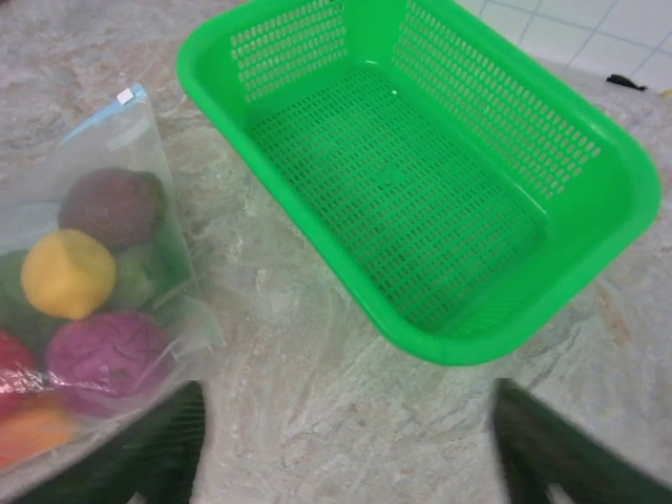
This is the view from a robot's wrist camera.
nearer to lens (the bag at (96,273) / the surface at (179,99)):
the bag at (96,273)
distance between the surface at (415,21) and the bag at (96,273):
38.6 cm
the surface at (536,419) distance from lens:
7.1 cm
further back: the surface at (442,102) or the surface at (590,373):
the surface at (442,102)
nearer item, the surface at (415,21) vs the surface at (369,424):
the surface at (369,424)
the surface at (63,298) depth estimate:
27.8 cm
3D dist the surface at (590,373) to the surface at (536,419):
33.2 cm
